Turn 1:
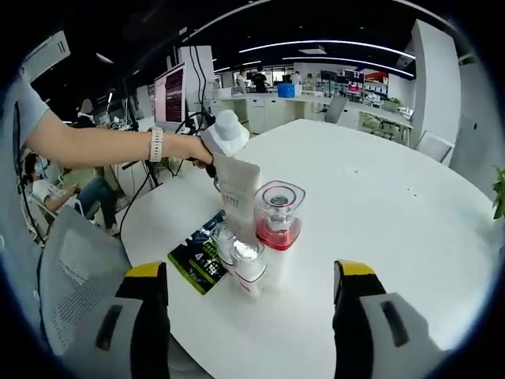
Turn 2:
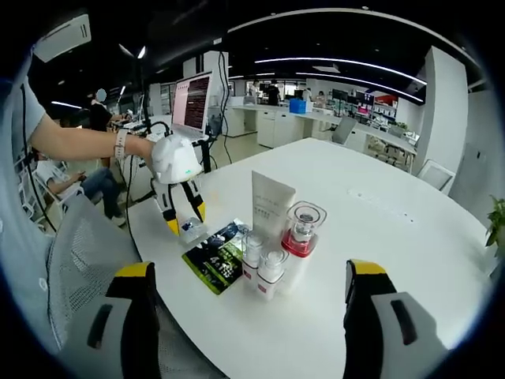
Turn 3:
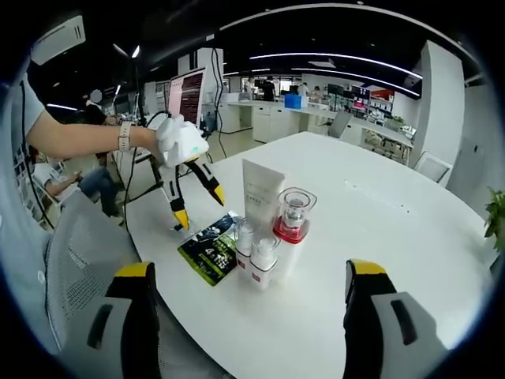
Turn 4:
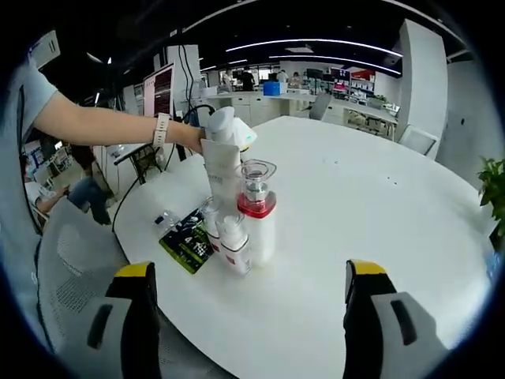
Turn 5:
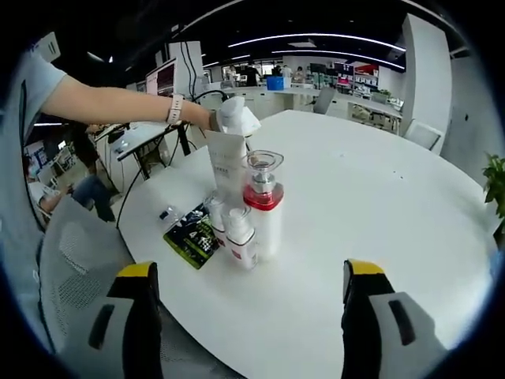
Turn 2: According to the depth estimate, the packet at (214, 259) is twenty-nine centimetres from the camera.
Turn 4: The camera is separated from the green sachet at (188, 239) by twenty-nine centimetres.
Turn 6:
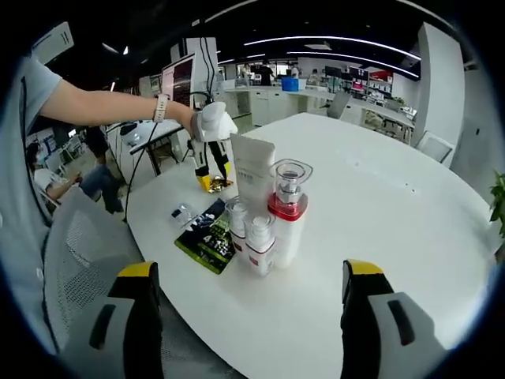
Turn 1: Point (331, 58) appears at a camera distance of three hundred fifty-seven centimetres.
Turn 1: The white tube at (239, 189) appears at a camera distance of fifteen centimetres.
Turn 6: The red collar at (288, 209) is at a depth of sixteen centimetres.
